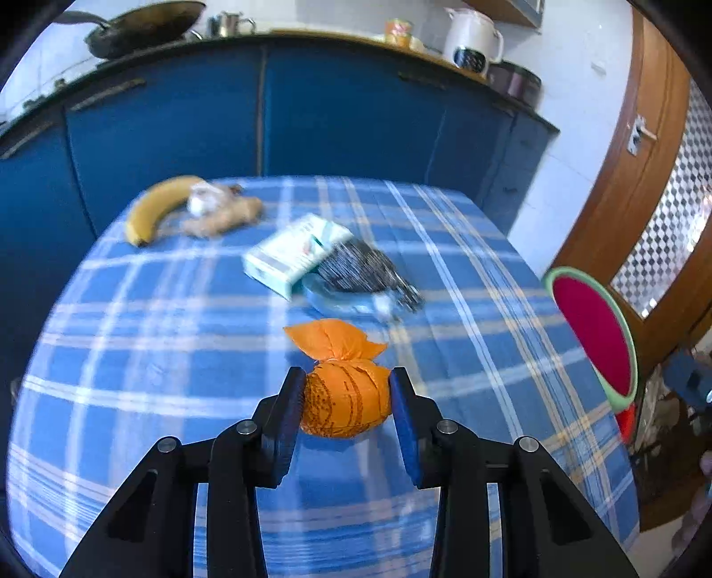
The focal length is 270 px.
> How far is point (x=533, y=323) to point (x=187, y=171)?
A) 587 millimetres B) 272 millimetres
A
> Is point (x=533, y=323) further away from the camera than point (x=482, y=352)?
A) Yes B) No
A
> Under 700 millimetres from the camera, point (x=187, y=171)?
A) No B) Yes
B
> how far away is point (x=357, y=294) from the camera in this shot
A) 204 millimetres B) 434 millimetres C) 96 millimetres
A
